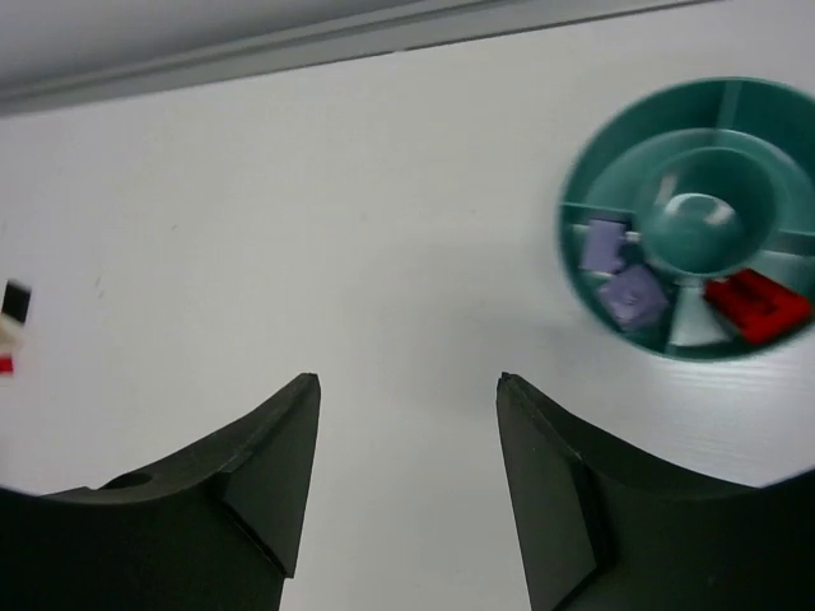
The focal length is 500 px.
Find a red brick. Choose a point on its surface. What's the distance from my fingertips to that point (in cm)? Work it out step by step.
Where the fingertips would meet: pixel (407, 384), depth ≈ 14.9 cm
Red brick: pixel (759, 306), depth ≈ 26.2 cm
Forward = object depth - fingertip depth = 26.2 - 14.9 = 11.3 cm
Right of the fingertips ≈ 18.4 cm
Down from the fingertips ≈ -2.5 cm
Total distance = sqrt(forward^2 + right^2 + down^2) = sqrt(11.3^2 + 18.4^2 + (-2.5)^2) = 21.7 cm
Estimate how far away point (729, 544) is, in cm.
4.7
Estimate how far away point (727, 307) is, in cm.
27.2
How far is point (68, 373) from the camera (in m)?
0.61
